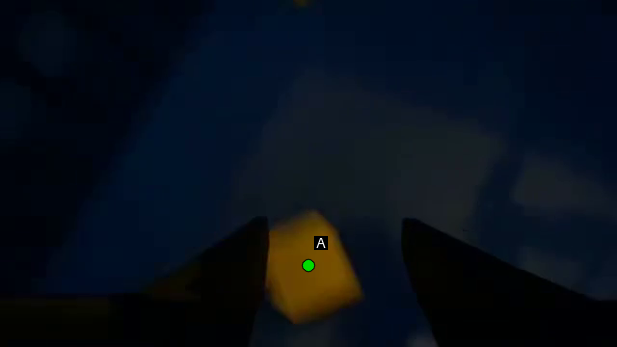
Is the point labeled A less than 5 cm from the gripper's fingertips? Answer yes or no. yes
